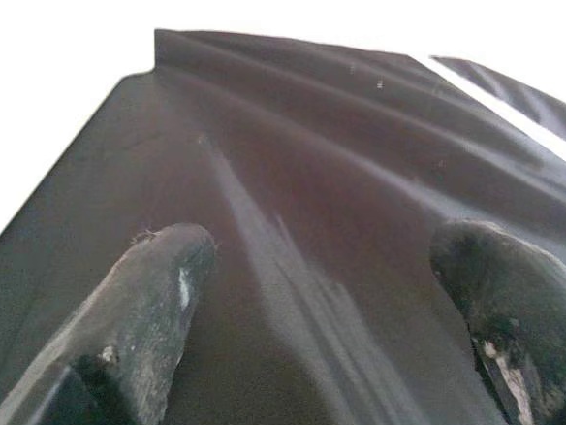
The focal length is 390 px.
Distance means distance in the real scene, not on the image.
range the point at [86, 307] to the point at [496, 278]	73 millimetres
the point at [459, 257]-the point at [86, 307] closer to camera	the point at [86, 307]
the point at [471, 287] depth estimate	82 millimetres
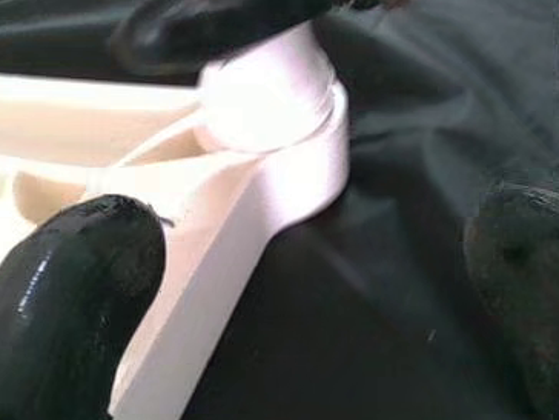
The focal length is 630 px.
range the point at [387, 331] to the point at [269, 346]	40 millimetres
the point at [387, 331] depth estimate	210 millimetres
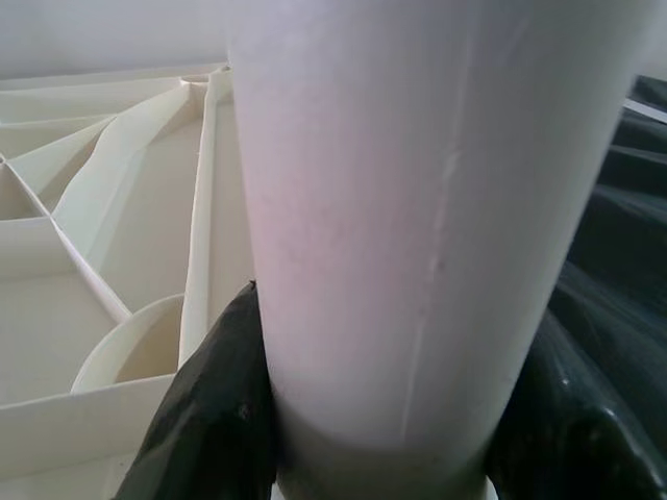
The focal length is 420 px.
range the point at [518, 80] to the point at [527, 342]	34 millimetres
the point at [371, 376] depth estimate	52 millimetres
